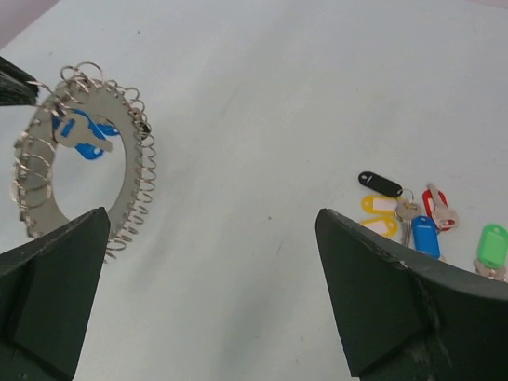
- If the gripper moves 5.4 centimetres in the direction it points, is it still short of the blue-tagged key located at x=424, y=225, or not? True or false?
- true
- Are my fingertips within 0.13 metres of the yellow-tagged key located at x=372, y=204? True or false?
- false
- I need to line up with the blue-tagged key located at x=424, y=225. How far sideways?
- Looks like 22 centimetres to the right.
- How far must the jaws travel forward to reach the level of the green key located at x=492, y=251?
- 8 centimetres from the fingertips.
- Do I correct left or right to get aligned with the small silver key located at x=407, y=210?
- From what I can see, right.
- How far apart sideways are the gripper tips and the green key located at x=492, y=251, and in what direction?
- My estimate is 27 centimetres to the right.
